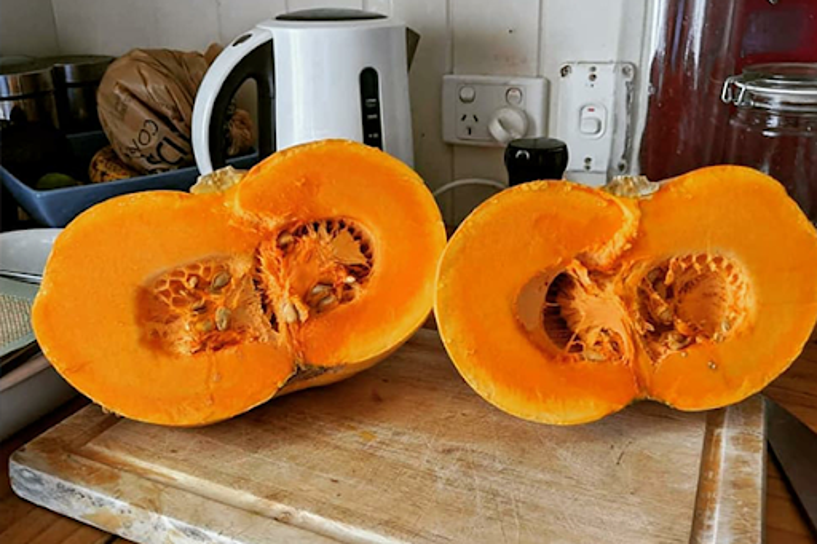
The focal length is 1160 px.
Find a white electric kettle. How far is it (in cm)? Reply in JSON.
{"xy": [313, 83], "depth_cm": 104.3}
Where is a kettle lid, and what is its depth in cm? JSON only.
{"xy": [329, 15], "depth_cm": 106.3}
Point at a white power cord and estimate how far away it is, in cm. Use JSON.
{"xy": [468, 182], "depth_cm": 119.1}
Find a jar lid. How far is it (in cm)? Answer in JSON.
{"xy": [78, 67], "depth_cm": 121.2}
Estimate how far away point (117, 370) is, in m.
0.821
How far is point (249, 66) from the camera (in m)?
1.060
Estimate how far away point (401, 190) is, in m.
0.849
